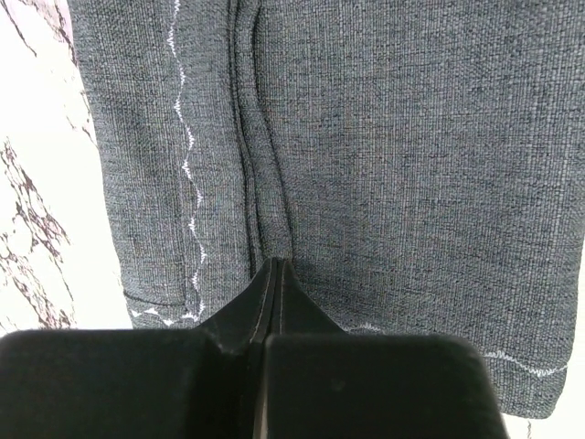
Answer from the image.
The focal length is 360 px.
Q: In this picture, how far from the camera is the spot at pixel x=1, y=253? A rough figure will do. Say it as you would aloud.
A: eight inches
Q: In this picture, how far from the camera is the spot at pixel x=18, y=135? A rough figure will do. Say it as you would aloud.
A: seven inches
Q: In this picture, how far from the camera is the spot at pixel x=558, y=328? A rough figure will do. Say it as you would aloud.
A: four inches
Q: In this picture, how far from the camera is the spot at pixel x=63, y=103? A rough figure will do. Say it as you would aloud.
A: six inches
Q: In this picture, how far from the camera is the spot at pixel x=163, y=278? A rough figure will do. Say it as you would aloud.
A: seven inches
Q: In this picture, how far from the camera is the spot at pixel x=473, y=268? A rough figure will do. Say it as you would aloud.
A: five inches
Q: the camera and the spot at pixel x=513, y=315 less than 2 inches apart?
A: no
